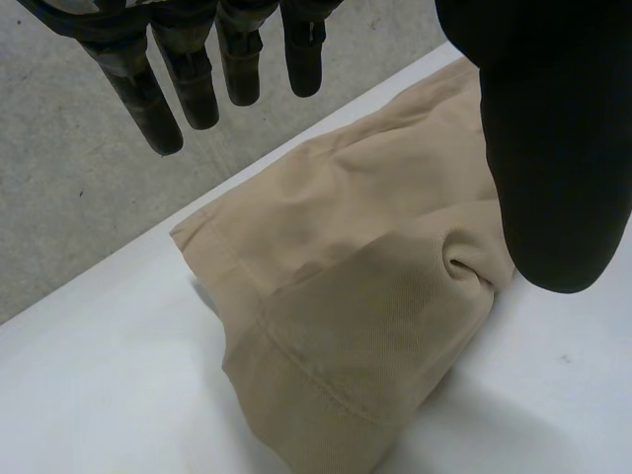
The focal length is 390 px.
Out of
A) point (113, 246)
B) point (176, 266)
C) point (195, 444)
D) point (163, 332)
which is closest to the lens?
point (195, 444)

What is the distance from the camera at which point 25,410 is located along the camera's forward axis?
1.140 ft

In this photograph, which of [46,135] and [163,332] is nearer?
[163,332]

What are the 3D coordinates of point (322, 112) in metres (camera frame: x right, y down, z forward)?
(0.011, -0.250, 0.754)

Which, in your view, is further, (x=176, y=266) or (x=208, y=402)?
(x=176, y=266)

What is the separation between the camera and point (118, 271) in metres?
0.535

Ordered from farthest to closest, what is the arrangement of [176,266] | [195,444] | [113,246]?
[113,246] → [176,266] → [195,444]

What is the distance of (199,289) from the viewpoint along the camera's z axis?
1.369 feet

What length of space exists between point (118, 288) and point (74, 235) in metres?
0.161

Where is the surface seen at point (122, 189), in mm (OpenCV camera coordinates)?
(-303, -80, 603)

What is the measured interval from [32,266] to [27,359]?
0.634 feet

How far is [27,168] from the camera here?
53.5 centimetres

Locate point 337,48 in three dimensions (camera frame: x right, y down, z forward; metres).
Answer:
(0.039, -0.369, 0.744)

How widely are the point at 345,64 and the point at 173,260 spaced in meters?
0.515

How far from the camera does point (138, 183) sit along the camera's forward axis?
0.613 m

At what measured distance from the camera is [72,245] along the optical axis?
1.912 feet

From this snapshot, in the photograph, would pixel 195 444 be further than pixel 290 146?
No

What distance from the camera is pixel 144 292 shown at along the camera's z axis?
1.484 ft

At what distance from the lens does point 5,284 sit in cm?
55.0

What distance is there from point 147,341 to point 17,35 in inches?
17.66

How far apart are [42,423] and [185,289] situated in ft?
0.548

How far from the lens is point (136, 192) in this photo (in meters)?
0.613

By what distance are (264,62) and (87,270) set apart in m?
0.450
